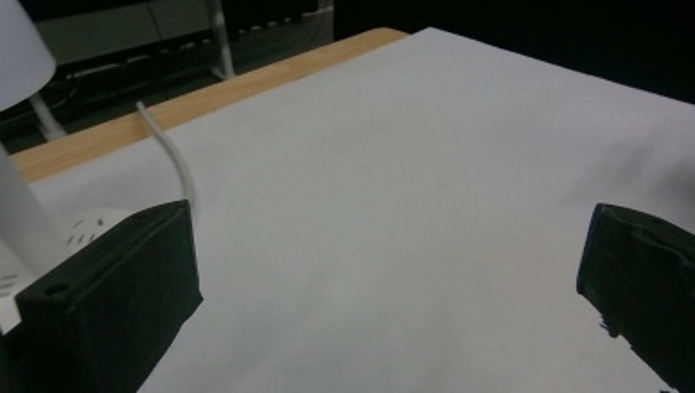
From the lens, pixel [0, 85] is about 15 cm away.
From the lens, pixel [633, 316] is about 7 cm away.
From the lens, pixel [501, 76] is about 50 cm away.
From the lens, pixel [36, 243] is about 20 cm away.
From the lens, pixel [582, 327] is about 24 cm away.
From the lens, pixel [219, 286] is about 25 cm away.
